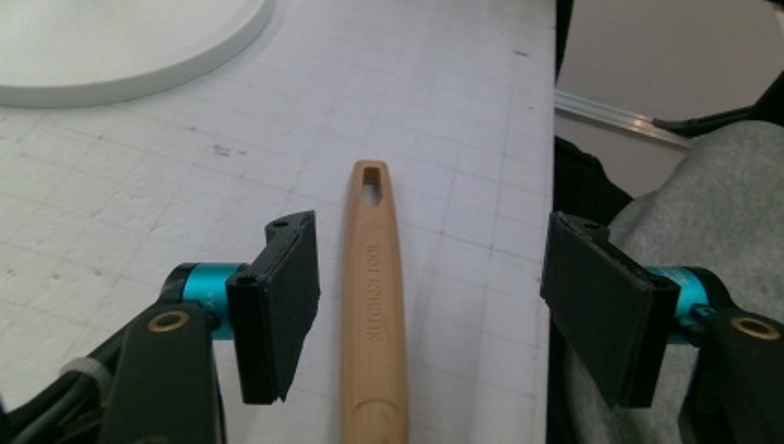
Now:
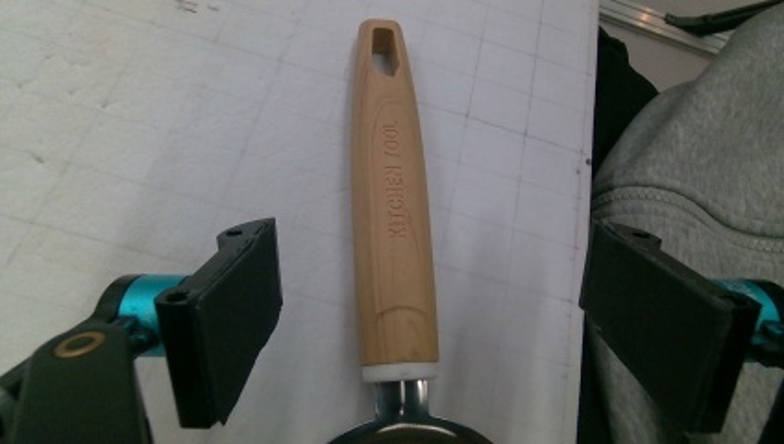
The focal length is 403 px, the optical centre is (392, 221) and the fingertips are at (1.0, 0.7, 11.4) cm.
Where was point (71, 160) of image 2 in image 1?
[122, 273]
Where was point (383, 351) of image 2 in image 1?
[359, 438]
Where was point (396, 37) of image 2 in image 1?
[382, 174]
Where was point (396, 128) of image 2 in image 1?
[378, 248]
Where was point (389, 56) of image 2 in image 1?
[377, 187]
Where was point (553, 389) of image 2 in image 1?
out of view
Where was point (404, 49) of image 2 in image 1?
[388, 182]
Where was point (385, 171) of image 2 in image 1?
[367, 284]
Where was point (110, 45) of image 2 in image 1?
[161, 183]
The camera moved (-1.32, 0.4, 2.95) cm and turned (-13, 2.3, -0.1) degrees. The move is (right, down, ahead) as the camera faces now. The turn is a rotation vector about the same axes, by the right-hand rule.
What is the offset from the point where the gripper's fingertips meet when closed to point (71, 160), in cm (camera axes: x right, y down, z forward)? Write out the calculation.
Same point in image 1: (122, 273)
Lens distortion: small
With the camera's turn undone = (122, 273) rotated by (13, -2.3, 0.1) degrees = (99, 181)
Shift in x = 99 - 71 = 28 px
Pixels from centre = 99 - 392 = -293 px
Depth = (focal length * move right - pixels from centre * move ahead) / shift = (403 * (-1.32) - (-293) * 2.95) / 28 = (-531.96 - (-864.35)) / 28 = 332.39 / 28 = 11.9 cm
Right of the camera ≈ -9.6 cm
Down from the camera ≈ -1.9 cm
Offset = (right, down, depth) - fingertips = (-9.6, -1.9, 11.9) - (1.0, 0.7, 11.4) = (-10.6, -2.6, 0.5) cm
Between the fingers? no
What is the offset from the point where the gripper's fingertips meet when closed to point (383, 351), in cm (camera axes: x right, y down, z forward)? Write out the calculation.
Same point in image 1: (359, 438)
Lens distortion: small
With the camera's turn undone = (359, 438) rotated by (13, -2.3, 0.1) degrees = (346, 332)
Shift in x = 346 - 383 = -37 px
Pixels from centre = 346 - 392 = -46 px
Depth = (focal length * move right - pixels from centre * move ahead) / shift = (403 * (-1.32) - (-46) * 2.95) / (-37) = (-531.96 - (-135.7)) / (-37) = -396.26 / (-37) = 10.7 cm
Right of the camera = (x - centre x) * depth / focal length = (383 - 392) * 10.7 / 403 = -0.2 cm
Down from the camera = (y - centre y) * depth / focal length = (351 - 221) * 10.7 / 403 = 3.5 cm
Offset = (right, down, depth) - fingertips = (-0.2, 3.5, 10.7) - (1.0, 0.7, 11.4) = (-1.2, 2.8, -0.7) cm
Between the fingers? no
